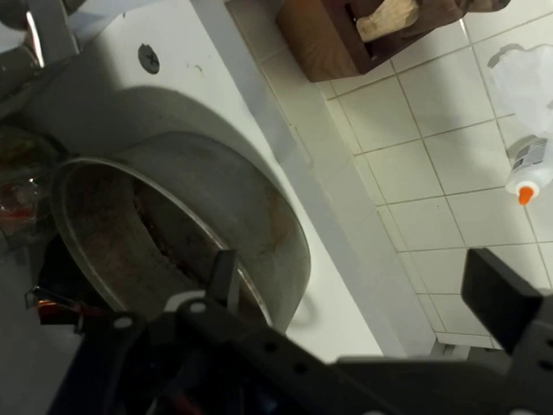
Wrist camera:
Next, the distance between the spot at (291, 102) and the spot at (484, 393). (Unit: mm) Answer in a sentence.
The straight-line distance between the spot at (291, 102) and the spot at (484, 393) is 618 mm.
Where in the image do you see the pot, and how far from the camera (in mm)?
(252, 201), 205 mm
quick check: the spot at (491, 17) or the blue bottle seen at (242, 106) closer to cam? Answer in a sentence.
I don't see the blue bottle anywhere in the frame.
Would you say the spot at (395, 249) is behind the spot at (178, 153), depth-wise, from the camera's view?
yes
